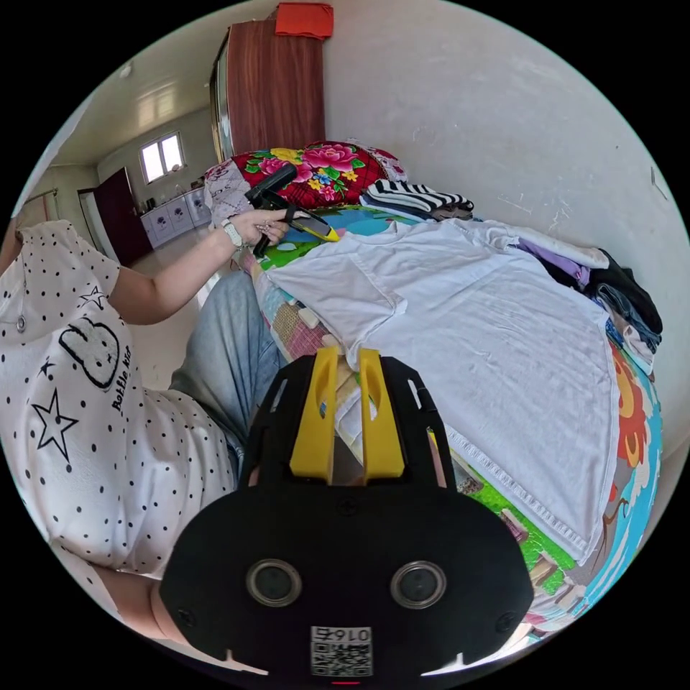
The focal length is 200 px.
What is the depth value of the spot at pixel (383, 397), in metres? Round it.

0.08 metres from the camera.

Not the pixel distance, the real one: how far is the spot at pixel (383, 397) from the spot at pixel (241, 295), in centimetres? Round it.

Somewhere around 53 centimetres.

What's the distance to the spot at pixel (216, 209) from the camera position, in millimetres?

Roughly 548 millimetres.

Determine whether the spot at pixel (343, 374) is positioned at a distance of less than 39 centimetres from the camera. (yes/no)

Yes

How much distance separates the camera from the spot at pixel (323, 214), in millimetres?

687 millimetres or so.

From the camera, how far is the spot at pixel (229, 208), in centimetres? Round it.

56 centimetres or so.

